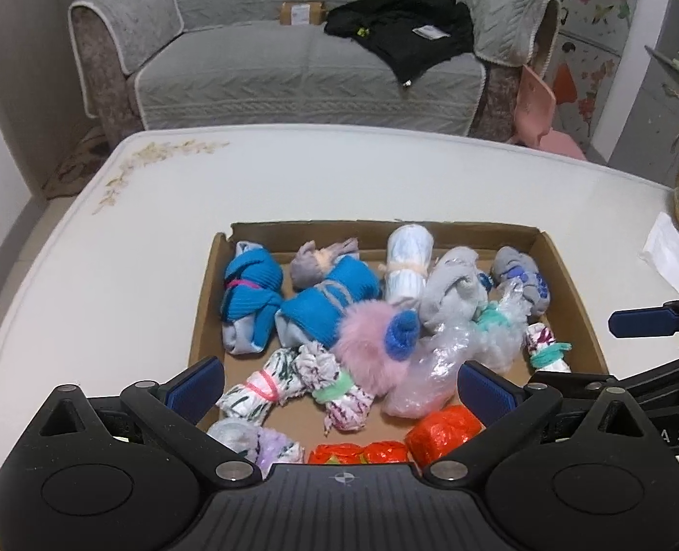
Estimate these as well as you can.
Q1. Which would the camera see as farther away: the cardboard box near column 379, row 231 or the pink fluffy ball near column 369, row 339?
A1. The cardboard box.

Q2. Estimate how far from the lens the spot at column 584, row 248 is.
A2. About 386 mm.

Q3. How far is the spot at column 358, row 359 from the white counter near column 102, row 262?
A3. About 301 mm.

